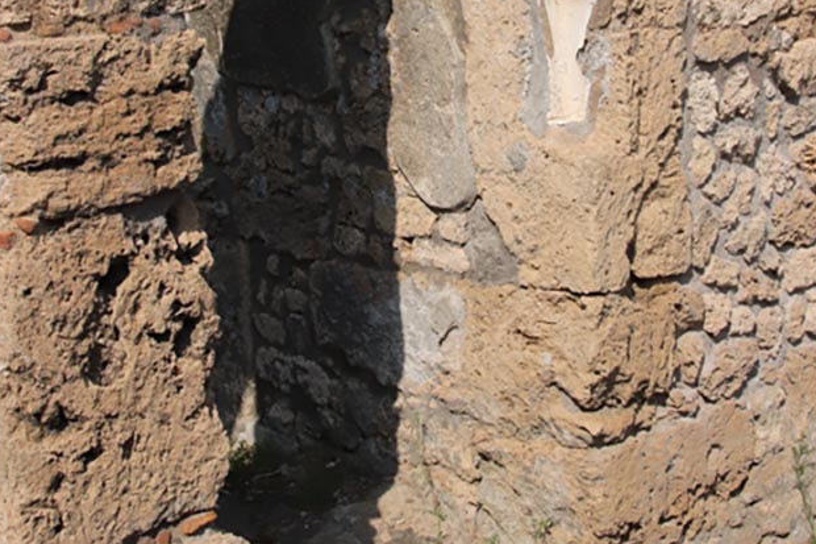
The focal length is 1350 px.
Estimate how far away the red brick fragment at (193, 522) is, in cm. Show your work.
Endpoints: (175, 531), (217, 516)
Actual size ≈ 8.8 cm
Size in the image = √((217 - 175)² + (531 - 516)²) = 45 px
Depth = focal length × actual size / size in the image = 1350 × 8.8 / 45 = 264.0 cm
